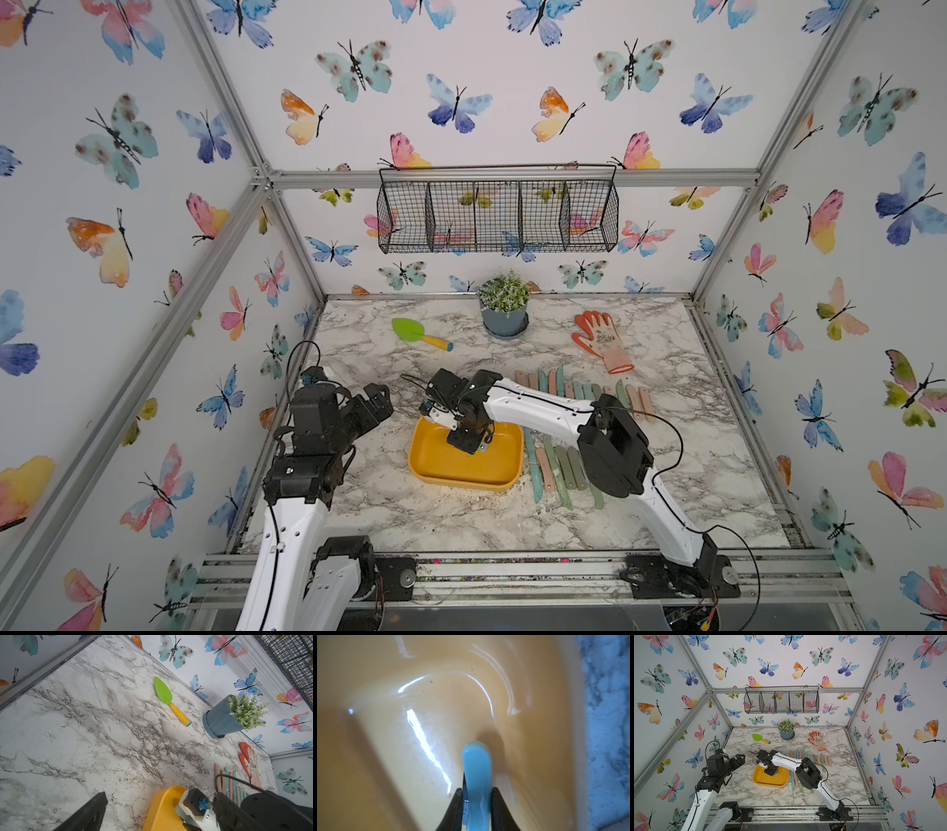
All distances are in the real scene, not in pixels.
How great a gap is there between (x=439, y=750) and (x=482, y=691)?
62mm

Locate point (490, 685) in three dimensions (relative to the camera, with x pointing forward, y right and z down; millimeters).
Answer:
(90, 13, -35)

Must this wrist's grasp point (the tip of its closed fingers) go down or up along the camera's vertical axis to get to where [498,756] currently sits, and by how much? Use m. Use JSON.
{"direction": "up", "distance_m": 0.029}

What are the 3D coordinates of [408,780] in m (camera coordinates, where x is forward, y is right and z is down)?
(0.109, -0.065, 0.045)

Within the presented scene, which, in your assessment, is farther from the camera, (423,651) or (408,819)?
(408,819)

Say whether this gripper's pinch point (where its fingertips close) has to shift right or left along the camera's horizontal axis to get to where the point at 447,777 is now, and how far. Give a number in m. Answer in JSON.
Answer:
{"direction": "left", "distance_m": 0.027}

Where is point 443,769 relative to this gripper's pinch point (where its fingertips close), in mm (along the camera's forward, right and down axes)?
(12, -30, -17)

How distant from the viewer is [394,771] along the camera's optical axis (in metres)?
0.106

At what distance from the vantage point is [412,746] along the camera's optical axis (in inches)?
3.92

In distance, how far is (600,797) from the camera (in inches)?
5.07

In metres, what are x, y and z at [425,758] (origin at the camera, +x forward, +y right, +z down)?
(0.103, -0.045, 0.023)

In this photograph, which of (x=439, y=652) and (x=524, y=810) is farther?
(x=524, y=810)

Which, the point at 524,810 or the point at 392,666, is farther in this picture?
the point at 524,810

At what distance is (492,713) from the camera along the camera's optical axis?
9.5 cm

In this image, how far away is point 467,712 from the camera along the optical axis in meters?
0.094

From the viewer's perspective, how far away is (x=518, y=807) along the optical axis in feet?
0.408

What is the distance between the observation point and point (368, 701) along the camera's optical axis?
0.087 meters

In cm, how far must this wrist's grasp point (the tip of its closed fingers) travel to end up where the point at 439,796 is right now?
4.3

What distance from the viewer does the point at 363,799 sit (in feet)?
0.348

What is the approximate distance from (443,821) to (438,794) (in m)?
0.057

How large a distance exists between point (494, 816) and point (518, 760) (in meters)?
0.054

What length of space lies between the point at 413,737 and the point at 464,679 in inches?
2.50

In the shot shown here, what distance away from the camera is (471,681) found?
0.287 ft

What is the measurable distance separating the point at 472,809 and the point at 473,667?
4.02 inches

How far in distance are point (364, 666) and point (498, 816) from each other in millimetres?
135
